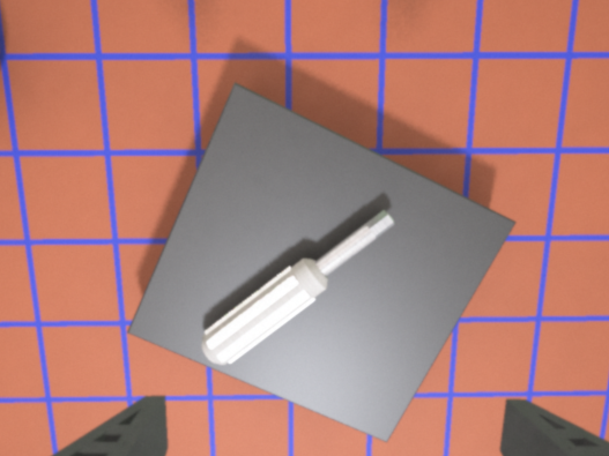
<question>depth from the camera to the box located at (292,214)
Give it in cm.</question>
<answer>~23.0cm</answer>
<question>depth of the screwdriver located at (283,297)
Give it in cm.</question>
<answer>~21.9cm</answer>
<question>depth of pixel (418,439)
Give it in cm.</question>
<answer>~29.0cm</answer>
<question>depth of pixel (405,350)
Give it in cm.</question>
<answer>~24.4cm</answer>
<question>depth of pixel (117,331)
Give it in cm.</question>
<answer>~27.2cm</answer>
